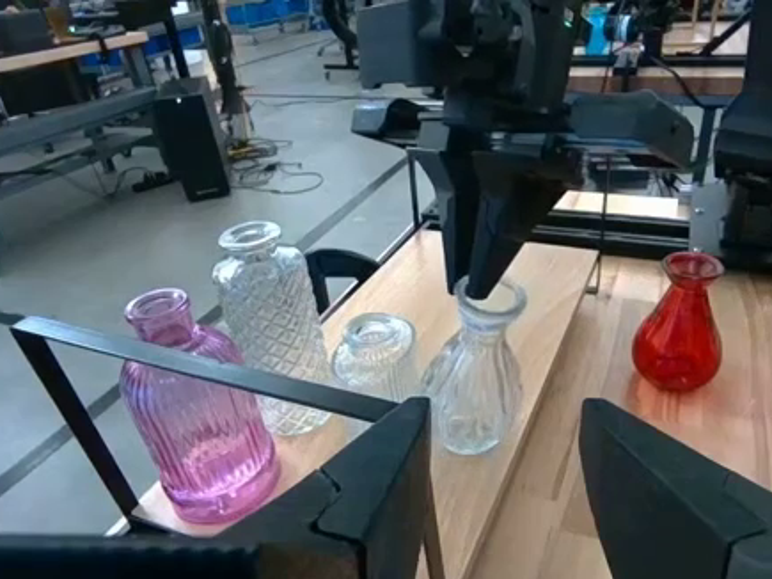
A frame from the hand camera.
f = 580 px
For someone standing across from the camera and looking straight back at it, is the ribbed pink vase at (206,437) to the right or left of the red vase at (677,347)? right
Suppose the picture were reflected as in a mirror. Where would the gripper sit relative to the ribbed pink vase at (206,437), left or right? left
